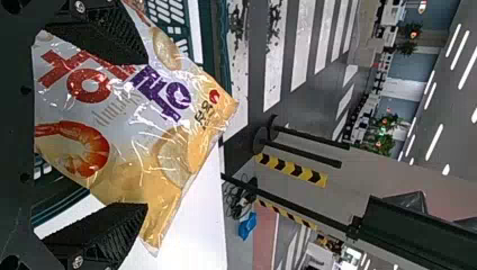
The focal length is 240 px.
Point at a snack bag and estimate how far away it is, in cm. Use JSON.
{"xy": [132, 120], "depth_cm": 19.0}
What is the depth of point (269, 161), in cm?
268.9
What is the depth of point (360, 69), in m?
8.212
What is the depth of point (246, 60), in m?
2.068
